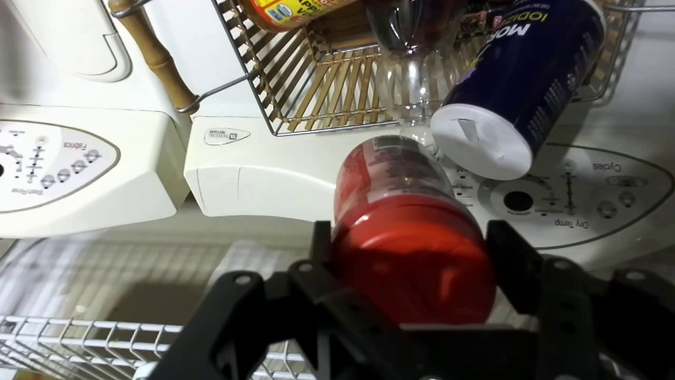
Guess how far the point at (232, 148) is from the lens.
0.512 metres
Which is further off, the point at (122, 161) or the point at (385, 230)?
the point at (122, 161)
How far does the camera sit from the point at (44, 216)?
0.502 metres
